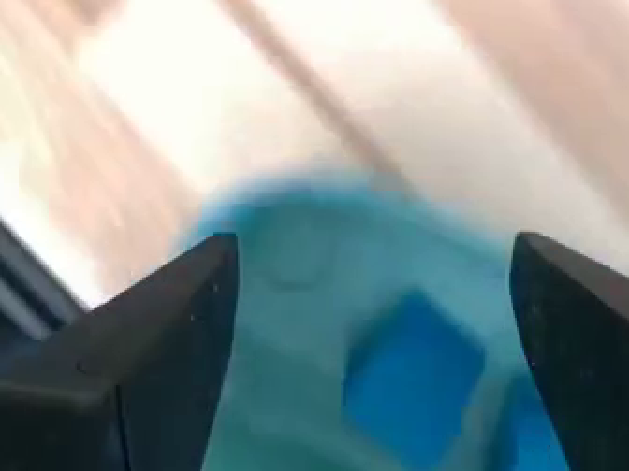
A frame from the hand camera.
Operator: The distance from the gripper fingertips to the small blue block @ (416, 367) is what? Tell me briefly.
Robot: Looks like 8.5 cm.
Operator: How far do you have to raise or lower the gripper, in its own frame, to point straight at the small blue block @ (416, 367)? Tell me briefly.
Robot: Move the gripper 6.5 cm down.
